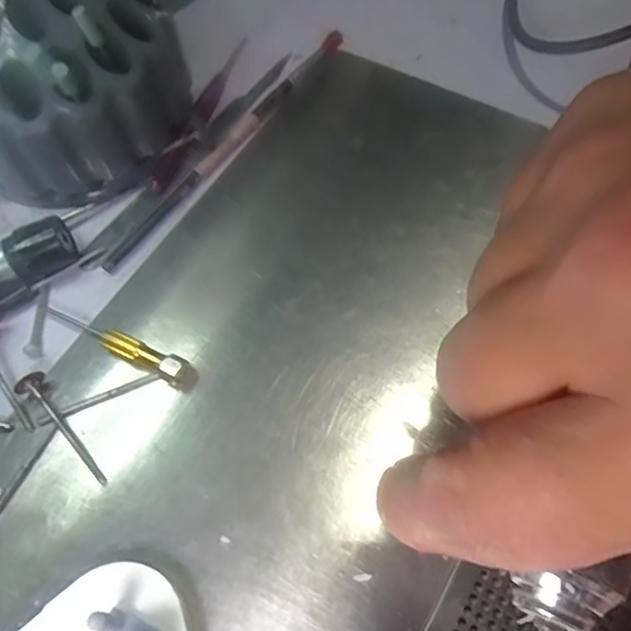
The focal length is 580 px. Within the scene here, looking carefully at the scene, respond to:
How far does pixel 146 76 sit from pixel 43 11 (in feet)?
0.128

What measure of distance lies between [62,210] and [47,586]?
0.145m

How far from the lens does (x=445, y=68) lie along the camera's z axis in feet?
0.889

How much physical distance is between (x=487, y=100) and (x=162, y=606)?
0.234 m

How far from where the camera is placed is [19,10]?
0.195 meters

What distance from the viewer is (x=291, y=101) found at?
0.267m

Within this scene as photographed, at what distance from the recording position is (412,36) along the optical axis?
28.5cm

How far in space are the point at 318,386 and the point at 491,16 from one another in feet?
0.656

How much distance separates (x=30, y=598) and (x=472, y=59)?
27.7 cm

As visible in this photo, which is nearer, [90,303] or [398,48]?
[90,303]

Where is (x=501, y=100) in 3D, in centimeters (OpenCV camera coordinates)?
(8.2, -9.6, 26.0)

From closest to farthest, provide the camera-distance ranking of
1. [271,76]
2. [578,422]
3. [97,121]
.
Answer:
[578,422]
[97,121]
[271,76]

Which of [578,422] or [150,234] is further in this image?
[150,234]

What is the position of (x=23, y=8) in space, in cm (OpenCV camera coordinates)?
(-9.8, -10.3, 19.6)

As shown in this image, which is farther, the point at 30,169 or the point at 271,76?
the point at 271,76

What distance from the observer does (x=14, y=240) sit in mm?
216

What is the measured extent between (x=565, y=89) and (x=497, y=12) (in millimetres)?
60

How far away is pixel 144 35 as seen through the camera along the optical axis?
219 millimetres

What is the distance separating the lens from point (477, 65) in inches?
10.67

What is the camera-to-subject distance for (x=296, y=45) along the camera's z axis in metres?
0.286

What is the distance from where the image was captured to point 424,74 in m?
0.270

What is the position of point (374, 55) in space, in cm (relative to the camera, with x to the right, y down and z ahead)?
(2.8, -12.4, 28.0)

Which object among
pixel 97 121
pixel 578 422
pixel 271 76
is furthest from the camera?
pixel 271 76
